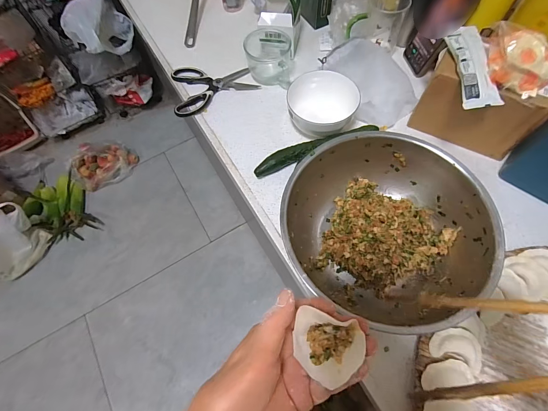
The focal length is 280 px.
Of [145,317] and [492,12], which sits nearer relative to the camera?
[492,12]

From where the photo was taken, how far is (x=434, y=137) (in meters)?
0.524

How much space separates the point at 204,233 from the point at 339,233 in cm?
99.5

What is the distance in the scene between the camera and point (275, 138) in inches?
21.78

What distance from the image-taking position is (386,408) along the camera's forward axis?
35.7 cm

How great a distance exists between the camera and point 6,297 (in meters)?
1.198

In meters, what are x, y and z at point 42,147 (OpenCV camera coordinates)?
(-1.221, -0.309, 1.490)

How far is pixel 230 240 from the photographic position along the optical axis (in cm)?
128.8

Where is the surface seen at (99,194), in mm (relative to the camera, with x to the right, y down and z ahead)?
(-868, -54, 1401)

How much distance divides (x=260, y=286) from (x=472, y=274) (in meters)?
0.990

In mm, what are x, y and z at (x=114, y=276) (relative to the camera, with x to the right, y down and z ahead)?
(-709, 314, 1252)

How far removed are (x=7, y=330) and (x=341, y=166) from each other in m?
1.461

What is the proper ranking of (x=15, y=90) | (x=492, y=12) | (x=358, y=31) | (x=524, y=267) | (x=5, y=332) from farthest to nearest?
(x=15, y=90), (x=5, y=332), (x=358, y=31), (x=492, y=12), (x=524, y=267)

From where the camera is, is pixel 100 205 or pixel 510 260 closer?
pixel 510 260

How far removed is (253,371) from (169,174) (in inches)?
55.04

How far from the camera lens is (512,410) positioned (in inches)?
13.14

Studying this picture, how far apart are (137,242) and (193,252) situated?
266 mm

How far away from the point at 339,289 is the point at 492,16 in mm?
544

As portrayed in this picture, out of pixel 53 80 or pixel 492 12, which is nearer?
pixel 492 12

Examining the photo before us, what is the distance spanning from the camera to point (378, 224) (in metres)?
0.416

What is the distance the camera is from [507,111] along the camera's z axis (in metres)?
0.418

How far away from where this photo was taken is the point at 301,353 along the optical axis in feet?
0.751

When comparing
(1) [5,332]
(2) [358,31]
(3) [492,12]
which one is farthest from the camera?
(1) [5,332]
